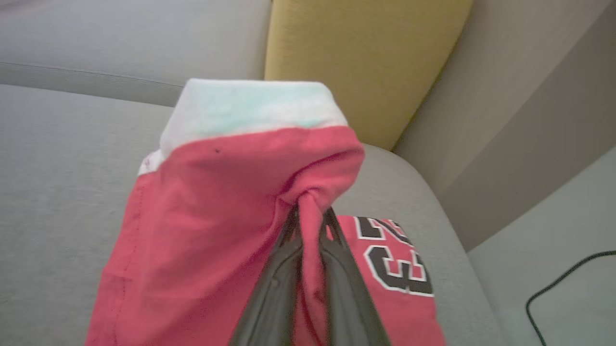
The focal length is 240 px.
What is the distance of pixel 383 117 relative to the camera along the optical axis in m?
0.462

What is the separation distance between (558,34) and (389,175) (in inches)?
10.23

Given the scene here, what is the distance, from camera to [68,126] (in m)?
0.269

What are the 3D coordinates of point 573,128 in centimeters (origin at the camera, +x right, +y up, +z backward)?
(36.4, 8.8, -30.6)

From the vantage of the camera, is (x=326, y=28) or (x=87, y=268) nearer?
(x=87, y=268)

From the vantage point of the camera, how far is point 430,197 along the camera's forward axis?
37.1 centimetres

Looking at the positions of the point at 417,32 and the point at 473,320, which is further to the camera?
the point at 417,32

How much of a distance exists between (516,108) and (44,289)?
532 millimetres

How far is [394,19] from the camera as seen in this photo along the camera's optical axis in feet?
1.122

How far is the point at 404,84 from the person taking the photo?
1.359 ft

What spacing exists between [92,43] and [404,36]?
59.0 cm

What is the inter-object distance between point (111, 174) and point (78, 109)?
153 millimetres

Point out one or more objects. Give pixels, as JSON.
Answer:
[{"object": "jersey", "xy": [395, 259]}]

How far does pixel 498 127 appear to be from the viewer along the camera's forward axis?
0.340m

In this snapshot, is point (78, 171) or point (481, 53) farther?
point (481, 53)

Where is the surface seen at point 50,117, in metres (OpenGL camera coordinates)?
(-0.315, 0.092, -0.274)

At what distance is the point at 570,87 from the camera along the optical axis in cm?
26.7

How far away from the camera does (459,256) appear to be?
0.956 feet
